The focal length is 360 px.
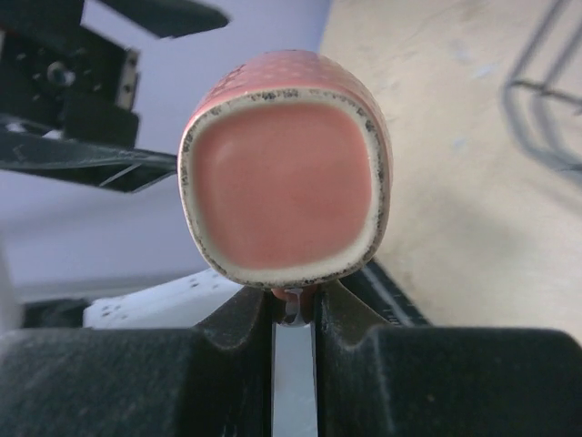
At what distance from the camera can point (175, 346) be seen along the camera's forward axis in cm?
3.5

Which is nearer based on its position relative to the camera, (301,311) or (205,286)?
(301,311)

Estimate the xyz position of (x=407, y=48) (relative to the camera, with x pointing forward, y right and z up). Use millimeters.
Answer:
(425, 133, 209)

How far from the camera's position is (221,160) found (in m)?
0.075

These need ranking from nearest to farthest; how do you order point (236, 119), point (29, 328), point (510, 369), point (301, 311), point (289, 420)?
1. point (510, 369)
2. point (236, 119)
3. point (301, 311)
4. point (29, 328)
5. point (289, 420)

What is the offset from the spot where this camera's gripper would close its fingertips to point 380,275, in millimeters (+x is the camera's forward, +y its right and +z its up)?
(324, 112, -53)

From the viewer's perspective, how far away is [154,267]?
0.761 meters

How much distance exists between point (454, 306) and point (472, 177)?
0.134 meters

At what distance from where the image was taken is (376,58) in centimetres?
47.4

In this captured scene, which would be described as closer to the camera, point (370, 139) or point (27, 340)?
point (27, 340)

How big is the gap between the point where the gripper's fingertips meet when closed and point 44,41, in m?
0.208

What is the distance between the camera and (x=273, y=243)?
83 millimetres

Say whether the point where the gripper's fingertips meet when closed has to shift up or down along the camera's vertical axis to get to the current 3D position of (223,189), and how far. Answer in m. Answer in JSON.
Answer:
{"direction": "up", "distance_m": 0.023}

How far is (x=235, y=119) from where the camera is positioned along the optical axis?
0.236ft

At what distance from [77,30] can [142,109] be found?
1.229 ft

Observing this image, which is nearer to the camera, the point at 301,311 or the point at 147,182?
the point at 301,311

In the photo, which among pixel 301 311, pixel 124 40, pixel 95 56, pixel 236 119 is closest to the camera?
pixel 236 119

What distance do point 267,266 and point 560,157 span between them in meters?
0.298

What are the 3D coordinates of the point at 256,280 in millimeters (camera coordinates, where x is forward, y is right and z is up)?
(87, -10, -14)

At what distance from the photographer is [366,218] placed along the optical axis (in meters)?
0.081

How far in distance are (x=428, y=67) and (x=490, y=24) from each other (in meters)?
0.075

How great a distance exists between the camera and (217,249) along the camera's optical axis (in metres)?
0.083

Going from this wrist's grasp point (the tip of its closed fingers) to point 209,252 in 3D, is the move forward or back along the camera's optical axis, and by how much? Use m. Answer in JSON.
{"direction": "back", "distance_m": 0.066}

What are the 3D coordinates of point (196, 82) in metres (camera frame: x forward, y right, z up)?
(0.588, -0.166, 0.233)

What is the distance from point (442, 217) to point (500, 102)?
124mm

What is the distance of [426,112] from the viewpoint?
402 millimetres

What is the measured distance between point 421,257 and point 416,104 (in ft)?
0.582
